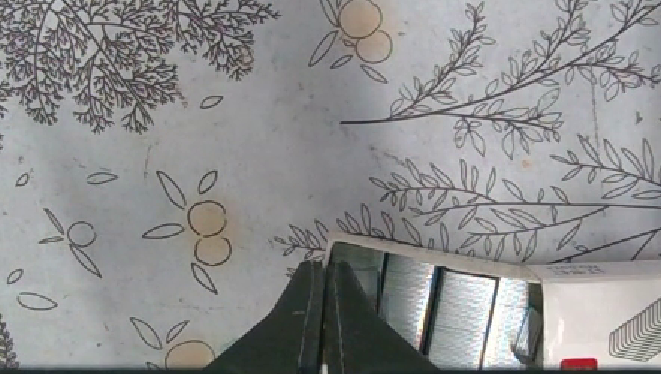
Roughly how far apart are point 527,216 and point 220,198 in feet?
0.25

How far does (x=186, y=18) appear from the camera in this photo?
15.4cm

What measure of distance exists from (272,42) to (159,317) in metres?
0.07

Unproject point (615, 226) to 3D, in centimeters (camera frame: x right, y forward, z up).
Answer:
(7.1, 15.9, -1.0)

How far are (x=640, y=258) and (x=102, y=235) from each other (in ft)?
0.44

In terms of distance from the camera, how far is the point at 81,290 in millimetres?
161

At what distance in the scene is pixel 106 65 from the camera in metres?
0.16

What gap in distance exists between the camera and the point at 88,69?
0.511 ft

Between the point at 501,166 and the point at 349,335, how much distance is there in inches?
3.07

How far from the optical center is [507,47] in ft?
0.51

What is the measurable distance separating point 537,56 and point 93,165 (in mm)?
111

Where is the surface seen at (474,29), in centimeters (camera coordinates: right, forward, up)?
(3.5, 15.4, 3.8)

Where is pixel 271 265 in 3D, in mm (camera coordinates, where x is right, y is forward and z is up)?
(-15, 160, -19)

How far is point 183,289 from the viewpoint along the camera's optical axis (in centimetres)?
16.1

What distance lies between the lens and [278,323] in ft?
0.34

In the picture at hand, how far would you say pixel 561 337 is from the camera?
14.2 cm

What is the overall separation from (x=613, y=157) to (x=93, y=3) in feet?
0.43

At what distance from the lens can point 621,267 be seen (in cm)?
15.0
